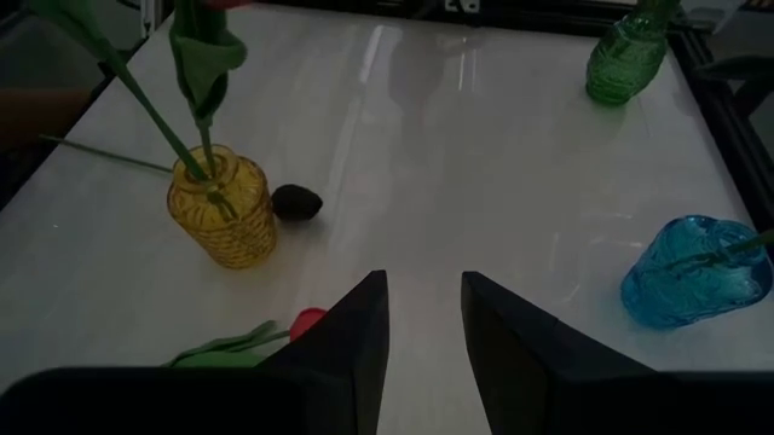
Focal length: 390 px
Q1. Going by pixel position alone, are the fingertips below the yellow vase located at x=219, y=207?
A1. yes

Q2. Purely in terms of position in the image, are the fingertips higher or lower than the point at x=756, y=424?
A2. higher

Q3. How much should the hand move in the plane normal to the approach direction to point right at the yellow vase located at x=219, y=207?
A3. left: 130 mm; down: 32 mm

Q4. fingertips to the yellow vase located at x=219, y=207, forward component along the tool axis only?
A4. 162 mm

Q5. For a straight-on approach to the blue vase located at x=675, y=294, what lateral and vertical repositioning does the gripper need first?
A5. right: 192 mm; down: 92 mm

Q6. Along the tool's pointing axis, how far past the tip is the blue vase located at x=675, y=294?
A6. 146 mm

